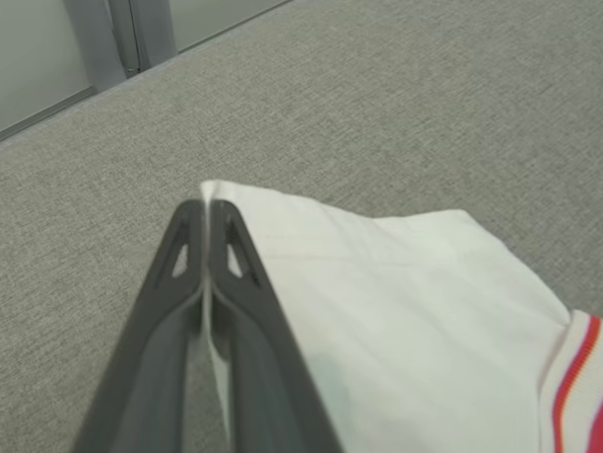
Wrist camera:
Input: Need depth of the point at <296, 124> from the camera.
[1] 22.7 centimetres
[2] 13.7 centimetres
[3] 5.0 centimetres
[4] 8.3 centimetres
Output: [1] 22.7 centimetres
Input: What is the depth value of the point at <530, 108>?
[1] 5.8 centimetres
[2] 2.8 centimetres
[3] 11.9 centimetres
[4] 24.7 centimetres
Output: [4] 24.7 centimetres
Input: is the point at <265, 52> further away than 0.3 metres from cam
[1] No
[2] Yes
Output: [1] No
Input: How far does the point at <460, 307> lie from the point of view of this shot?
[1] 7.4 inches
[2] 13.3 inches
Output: [1] 7.4 inches
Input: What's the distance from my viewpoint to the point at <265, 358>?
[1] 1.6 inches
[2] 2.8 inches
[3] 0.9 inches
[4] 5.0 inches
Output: [2] 2.8 inches
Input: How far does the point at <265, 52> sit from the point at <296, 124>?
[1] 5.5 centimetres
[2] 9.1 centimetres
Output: [1] 5.5 centimetres
